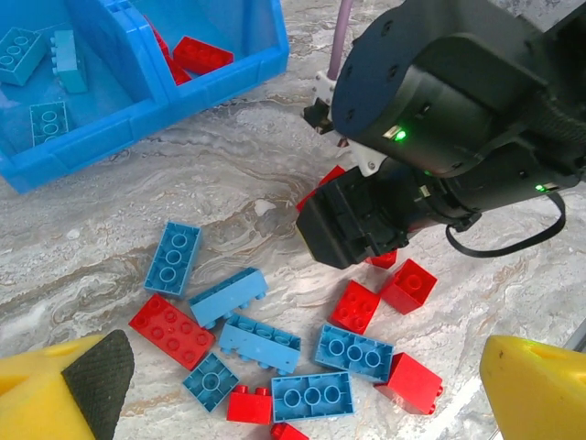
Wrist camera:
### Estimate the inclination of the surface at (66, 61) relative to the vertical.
88 degrees

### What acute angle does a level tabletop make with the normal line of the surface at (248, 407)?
86 degrees

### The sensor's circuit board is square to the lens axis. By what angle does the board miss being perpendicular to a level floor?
62 degrees

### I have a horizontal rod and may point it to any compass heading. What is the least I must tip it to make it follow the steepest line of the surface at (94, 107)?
2 degrees

